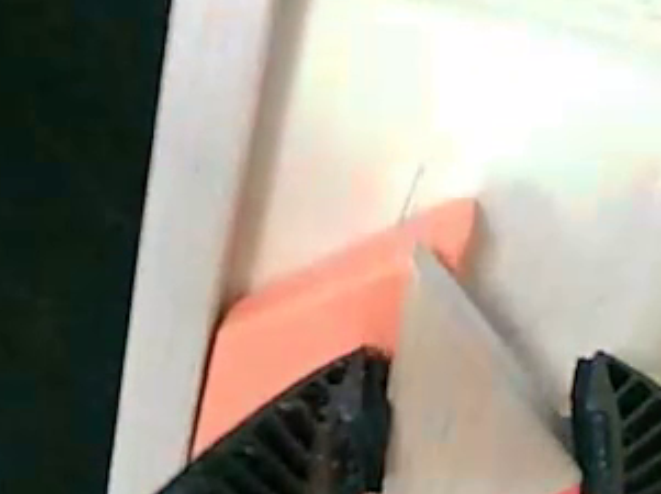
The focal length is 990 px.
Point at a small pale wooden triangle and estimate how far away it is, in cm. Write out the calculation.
Position in the image: (475, 459)
Endpoints: (393, 420), (568, 452)
Apparent size = sqrt((568 - 393)**2 + (452 - 420)**2) = 178 px
True size ~ 2.1 cm
Depth = focal length * true size / apparent size = 990 * 2.1 / 178 = 11.7 cm
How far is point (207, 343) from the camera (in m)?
0.129
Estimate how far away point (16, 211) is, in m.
0.129
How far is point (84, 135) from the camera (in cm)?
12.4
